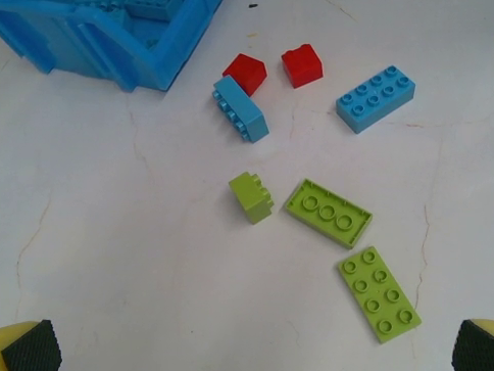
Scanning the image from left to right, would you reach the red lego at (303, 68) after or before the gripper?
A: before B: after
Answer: B
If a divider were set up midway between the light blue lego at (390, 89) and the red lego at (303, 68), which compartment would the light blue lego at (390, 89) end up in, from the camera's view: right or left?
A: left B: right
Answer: B
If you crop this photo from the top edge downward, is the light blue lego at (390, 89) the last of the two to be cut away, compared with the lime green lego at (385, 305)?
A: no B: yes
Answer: A
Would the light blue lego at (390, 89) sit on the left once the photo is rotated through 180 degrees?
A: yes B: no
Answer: A
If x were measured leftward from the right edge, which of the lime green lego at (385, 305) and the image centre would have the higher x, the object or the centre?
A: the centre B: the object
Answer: A
